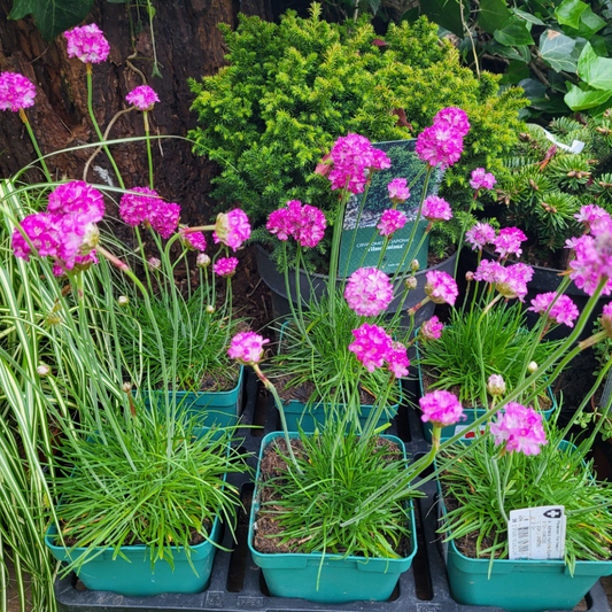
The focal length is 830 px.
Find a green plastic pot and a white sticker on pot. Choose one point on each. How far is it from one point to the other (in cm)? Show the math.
Green plastic pot: at (141, 567), depth ≈ 52.6 cm
White sticker on pot: at (536, 533), depth ≈ 50.1 cm
Gap across the image ≈ 24.6 cm
Depth gap = 52.6 - 50.1 = 2.5 cm
Total distance = √(gap across the image² + depth gap²) = √(24.6² + 2.5²) = 24.7 cm
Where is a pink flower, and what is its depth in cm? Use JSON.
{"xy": [354, 162], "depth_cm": 53.0}
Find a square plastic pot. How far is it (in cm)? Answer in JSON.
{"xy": [331, 567], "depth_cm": 51.4}
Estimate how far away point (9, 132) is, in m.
0.684
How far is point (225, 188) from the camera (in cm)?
67.5
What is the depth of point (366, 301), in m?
0.479
